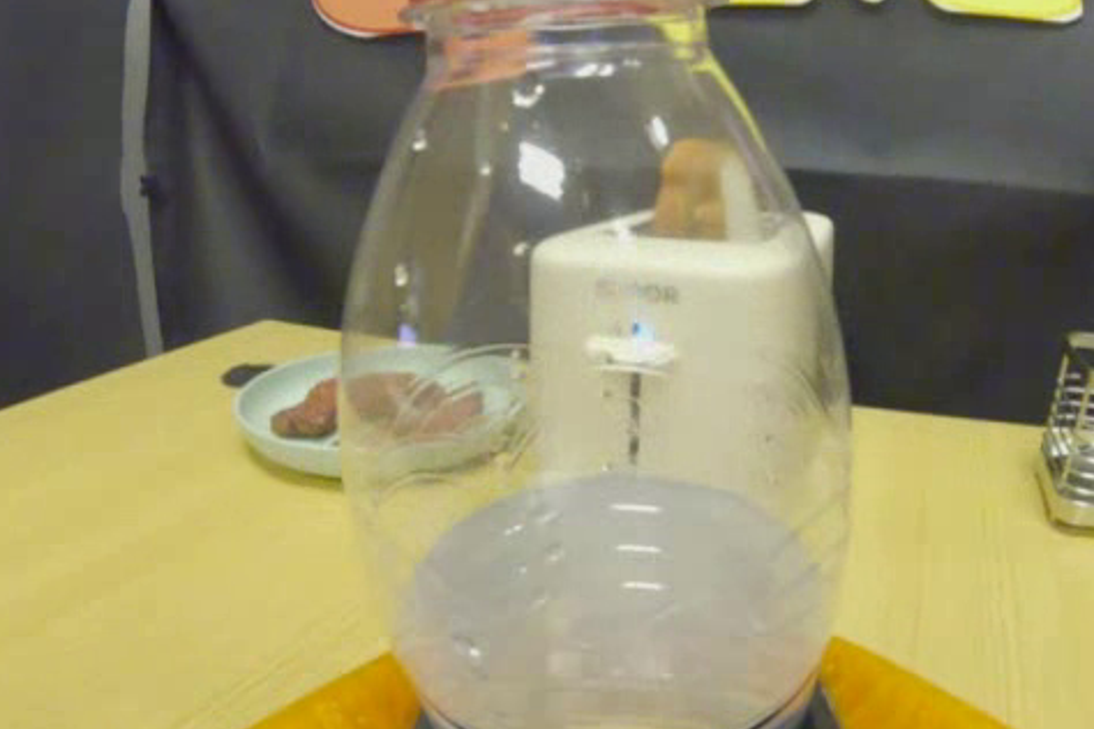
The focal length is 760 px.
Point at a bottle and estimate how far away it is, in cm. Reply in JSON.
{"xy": [594, 361], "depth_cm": 7.9}
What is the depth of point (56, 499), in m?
0.382
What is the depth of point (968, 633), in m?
0.266
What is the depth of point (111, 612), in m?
0.279
